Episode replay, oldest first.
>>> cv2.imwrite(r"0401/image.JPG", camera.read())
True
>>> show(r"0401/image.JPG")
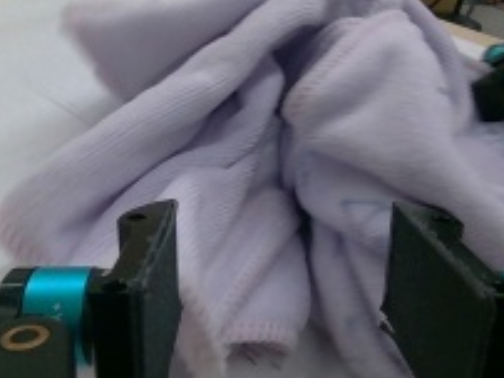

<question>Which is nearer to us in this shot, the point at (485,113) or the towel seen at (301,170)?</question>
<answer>The towel seen at (301,170)</answer>
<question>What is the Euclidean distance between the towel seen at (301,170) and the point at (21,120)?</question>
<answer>6.3 inches</answer>
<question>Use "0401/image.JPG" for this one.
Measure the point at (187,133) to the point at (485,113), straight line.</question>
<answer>6.4 inches</answer>
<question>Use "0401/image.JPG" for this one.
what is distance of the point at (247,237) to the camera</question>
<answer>6.7 inches</answer>
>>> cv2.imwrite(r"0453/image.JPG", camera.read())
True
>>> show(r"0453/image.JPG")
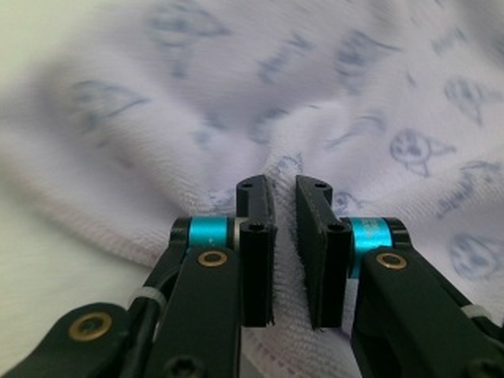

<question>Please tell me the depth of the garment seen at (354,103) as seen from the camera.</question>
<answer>6.0 inches</answer>
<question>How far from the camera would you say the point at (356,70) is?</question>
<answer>6.3 inches</answer>
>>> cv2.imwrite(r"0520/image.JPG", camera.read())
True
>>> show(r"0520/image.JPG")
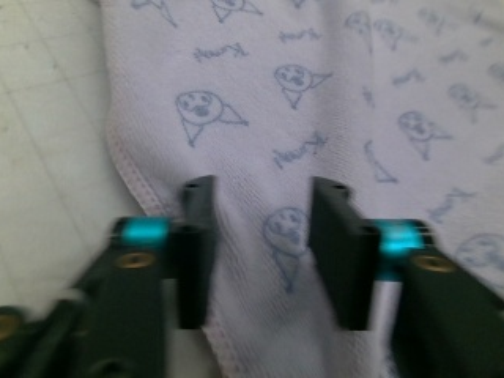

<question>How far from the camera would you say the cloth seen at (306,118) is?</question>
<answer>5.9 inches</answer>
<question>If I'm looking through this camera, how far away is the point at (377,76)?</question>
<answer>7.5 inches</answer>
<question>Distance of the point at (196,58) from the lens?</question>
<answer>5.7 inches</answer>
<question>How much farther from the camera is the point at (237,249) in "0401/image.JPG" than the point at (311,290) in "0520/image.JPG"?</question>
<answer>2.8 inches</answer>
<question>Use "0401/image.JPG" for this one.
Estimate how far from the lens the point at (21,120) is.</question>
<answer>10.5 inches</answer>
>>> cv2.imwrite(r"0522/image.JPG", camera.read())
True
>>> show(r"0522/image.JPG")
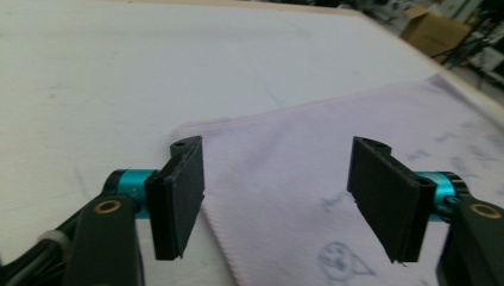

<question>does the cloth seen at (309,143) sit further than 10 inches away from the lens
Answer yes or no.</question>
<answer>No</answer>
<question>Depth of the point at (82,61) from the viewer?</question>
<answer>7.2 inches</answer>
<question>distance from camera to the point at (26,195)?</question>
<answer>4.5 inches</answer>
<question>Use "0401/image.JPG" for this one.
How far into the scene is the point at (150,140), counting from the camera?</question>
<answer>6.6 inches</answer>
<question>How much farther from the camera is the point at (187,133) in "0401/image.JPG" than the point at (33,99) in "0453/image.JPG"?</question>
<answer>2.6 inches</answer>
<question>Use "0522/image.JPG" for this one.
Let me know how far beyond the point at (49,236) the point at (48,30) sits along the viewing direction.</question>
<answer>5.2 inches</answer>
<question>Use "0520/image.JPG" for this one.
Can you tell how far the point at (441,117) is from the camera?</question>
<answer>7.5 inches</answer>
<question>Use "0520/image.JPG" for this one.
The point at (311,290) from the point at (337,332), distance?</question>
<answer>0.5 inches</answer>
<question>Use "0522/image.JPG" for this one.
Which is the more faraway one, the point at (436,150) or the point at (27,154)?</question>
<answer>The point at (436,150)</answer>
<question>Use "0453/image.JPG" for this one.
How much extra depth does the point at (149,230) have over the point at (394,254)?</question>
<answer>0.8 inches</answer>
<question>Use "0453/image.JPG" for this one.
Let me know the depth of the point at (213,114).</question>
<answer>5.1 inches</answer>
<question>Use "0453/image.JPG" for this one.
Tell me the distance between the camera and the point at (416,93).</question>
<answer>6.4 inches</answer>
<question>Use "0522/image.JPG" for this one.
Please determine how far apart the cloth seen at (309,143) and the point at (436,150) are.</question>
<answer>5.3 inches</answer>
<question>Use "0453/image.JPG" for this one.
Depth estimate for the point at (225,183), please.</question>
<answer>4.4 inches</answer>
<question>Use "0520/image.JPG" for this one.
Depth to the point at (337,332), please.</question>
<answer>3.6 inches</answer>
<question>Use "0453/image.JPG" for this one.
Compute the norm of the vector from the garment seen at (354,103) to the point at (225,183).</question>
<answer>3.0 inches</answer>
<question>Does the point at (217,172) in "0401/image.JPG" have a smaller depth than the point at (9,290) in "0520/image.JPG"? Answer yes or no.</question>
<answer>No</answer>
